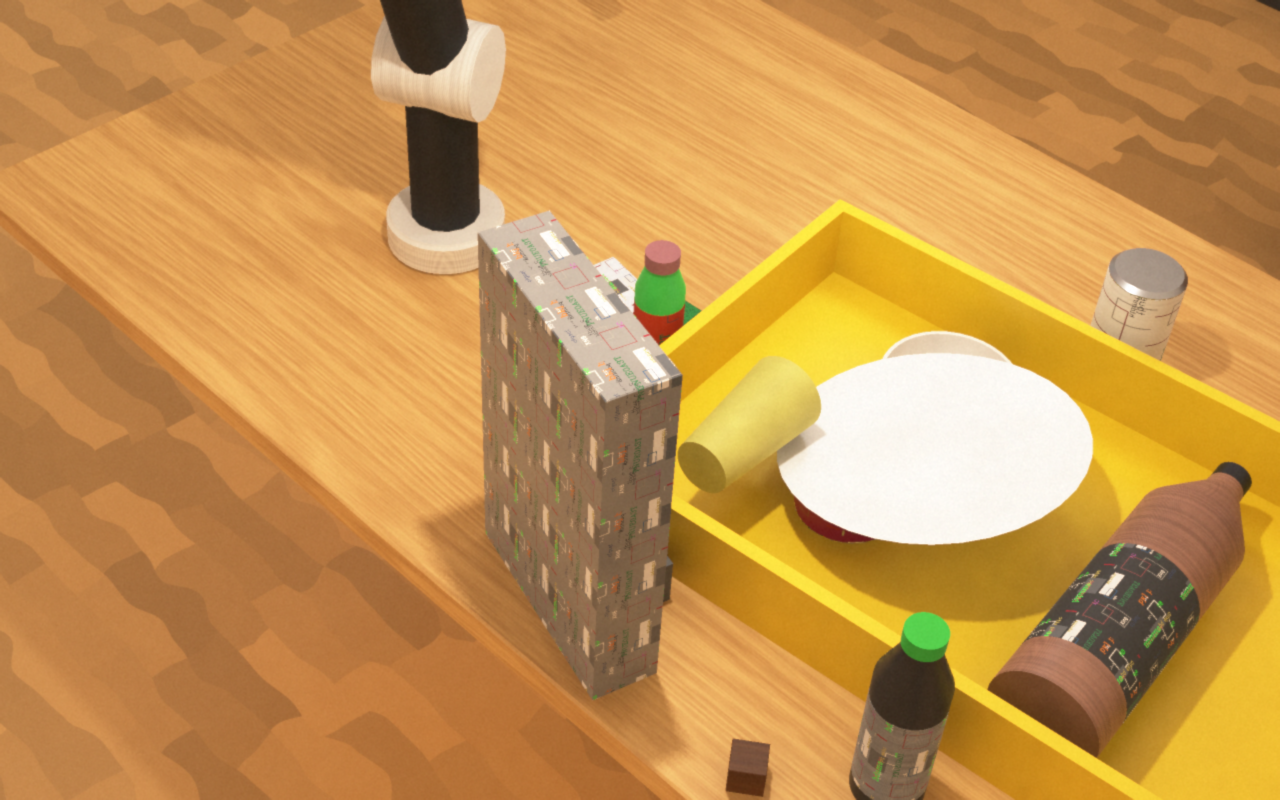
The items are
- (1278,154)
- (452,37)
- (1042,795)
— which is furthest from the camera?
(1278,154)

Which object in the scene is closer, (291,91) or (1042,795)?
(1042,795)

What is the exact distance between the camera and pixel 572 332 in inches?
42.85

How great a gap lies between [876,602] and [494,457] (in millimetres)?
317

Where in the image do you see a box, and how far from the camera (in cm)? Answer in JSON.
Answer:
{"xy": [576, 449], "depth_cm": 111.9}

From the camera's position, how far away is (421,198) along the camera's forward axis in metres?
1.563

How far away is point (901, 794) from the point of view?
46.53 inches

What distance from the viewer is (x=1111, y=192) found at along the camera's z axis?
5.673 ft

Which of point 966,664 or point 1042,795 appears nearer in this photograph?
point 1042,795

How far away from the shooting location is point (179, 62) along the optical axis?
9.572ft

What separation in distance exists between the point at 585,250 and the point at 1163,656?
663 mm

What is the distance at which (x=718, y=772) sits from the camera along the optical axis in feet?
4.007

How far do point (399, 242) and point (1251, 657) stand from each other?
811mm

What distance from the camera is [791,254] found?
152.0cm

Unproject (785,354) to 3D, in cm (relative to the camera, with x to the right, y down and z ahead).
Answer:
(12.9, -4.0, 153.2)

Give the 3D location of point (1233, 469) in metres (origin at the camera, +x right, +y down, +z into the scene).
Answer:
(0.472, 0.055, 1.372)

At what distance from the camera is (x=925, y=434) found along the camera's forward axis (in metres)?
1.397

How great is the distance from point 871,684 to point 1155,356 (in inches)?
19.76

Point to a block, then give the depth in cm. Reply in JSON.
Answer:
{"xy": [747, 767], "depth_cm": 119.4}
